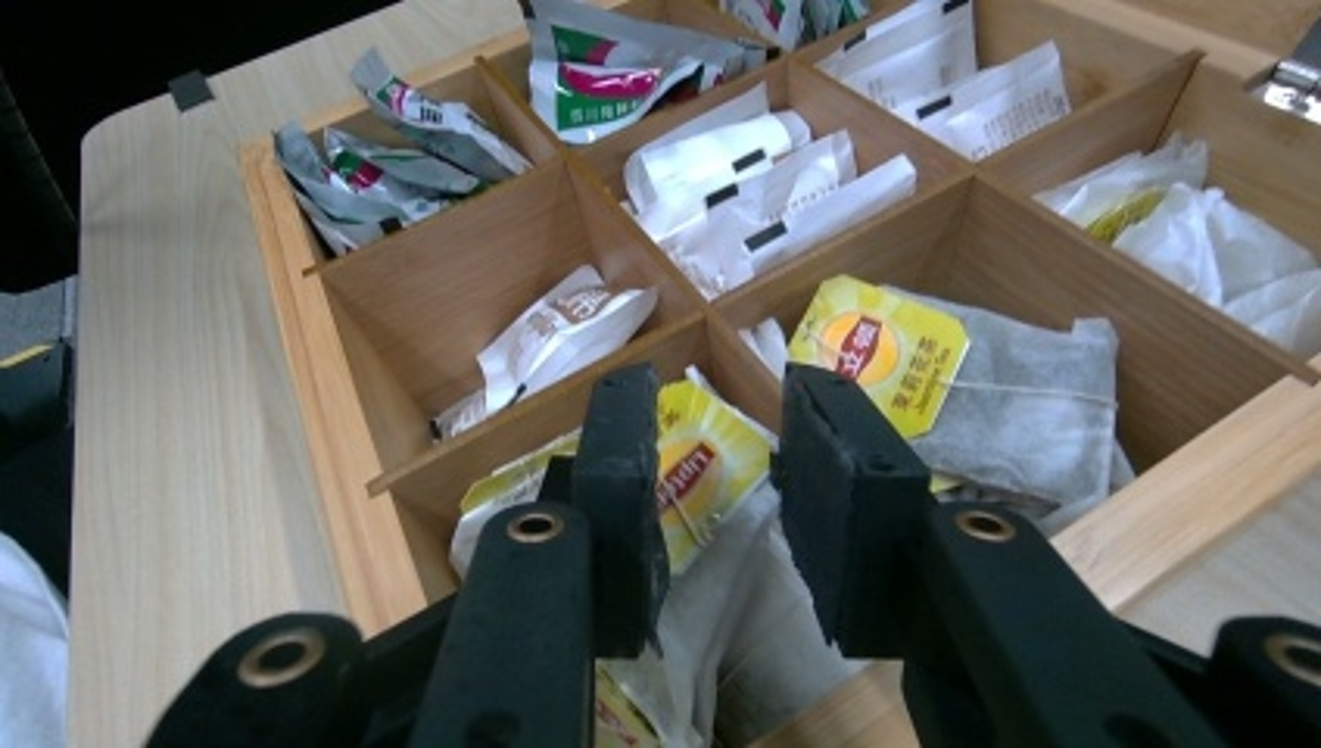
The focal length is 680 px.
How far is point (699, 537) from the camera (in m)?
0.09
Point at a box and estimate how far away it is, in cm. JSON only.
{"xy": [391, 313], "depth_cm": 17.9}
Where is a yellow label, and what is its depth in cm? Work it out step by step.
Location: (873, 335)
Edges: (807, 315), (946, 385)
Span in pixels = √((946 − 807)² + (385 − 315)²) = 156 px
Actual span ≈ 3.1 cm
Distance from the camera = focal length × actual span / span in pixels = 680 × 3.1 / 156 = 13.5 cm
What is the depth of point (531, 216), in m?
0.18
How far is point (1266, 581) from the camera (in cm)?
15.8
